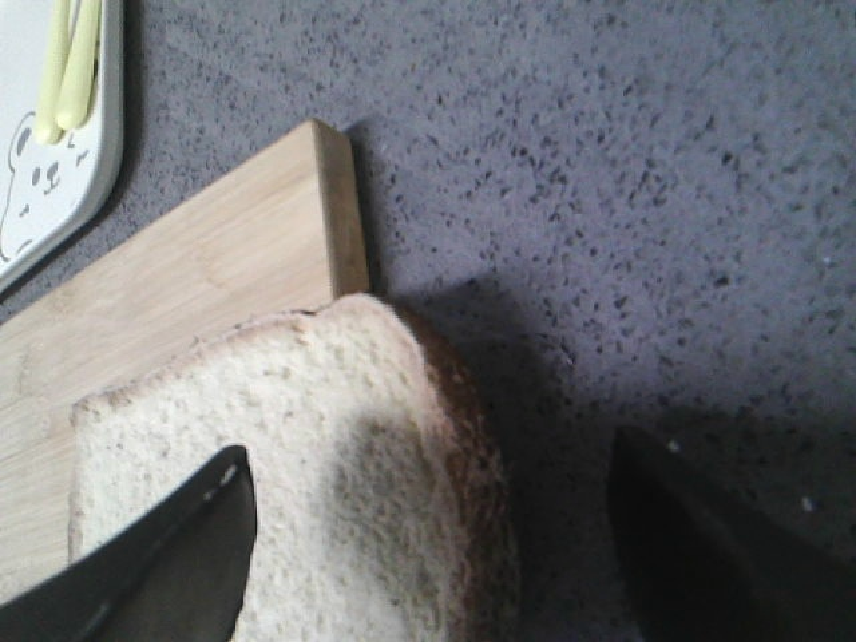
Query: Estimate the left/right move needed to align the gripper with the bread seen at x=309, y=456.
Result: 2.8 cm to the left.
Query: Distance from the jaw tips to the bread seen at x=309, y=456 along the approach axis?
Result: About 2.6 cm.
